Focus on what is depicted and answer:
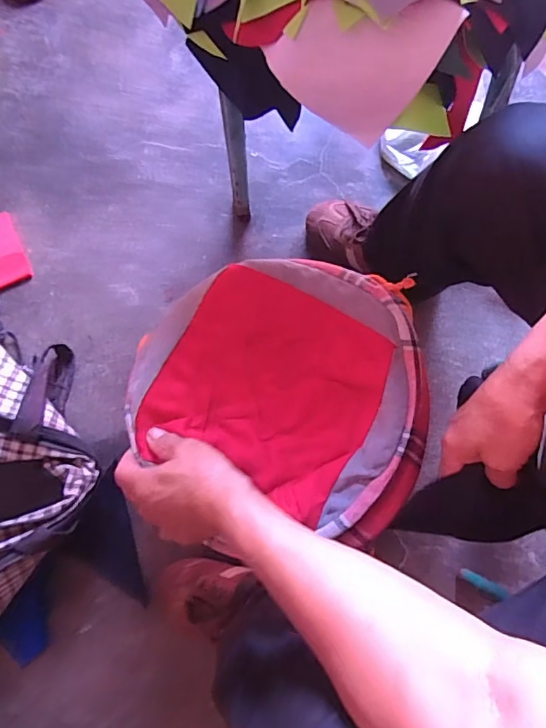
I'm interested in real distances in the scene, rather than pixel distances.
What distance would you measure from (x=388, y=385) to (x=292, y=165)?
49.0 cm

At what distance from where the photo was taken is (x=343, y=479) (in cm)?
45.2

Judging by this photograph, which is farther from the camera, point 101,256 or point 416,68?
point 101,256

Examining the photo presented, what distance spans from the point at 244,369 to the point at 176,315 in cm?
8.4

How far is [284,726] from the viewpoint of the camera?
30.8 cm

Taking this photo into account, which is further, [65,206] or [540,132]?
[65,206]

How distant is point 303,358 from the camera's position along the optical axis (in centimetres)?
47.3

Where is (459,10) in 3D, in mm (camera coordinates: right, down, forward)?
(124, -235, 301)

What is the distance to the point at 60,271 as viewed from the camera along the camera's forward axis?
79.2 centimetres

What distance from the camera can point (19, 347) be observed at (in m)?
0.770

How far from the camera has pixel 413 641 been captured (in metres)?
0.287

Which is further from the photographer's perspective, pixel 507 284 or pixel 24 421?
pixel 24 421

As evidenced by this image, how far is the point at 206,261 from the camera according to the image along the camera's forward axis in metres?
0.780

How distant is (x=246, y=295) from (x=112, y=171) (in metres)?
0.488

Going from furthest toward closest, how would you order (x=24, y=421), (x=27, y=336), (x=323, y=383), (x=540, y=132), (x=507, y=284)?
(x=27, y=336), (x=24, y=421), (x=323, y=383), (x=507, y=284), (x=540, y=132)

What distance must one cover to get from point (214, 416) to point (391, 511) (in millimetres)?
180

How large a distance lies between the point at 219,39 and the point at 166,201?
427 millimetres

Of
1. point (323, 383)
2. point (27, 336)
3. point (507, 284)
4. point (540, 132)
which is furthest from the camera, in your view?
point (27, 336)

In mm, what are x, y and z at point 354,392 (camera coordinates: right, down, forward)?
(76, 25, 463)

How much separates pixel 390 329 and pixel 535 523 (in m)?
0.192

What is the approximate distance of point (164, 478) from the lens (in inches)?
16.02

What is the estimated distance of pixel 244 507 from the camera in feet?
1.225

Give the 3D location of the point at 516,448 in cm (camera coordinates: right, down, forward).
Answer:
(16.7, 5.7, 34.2)
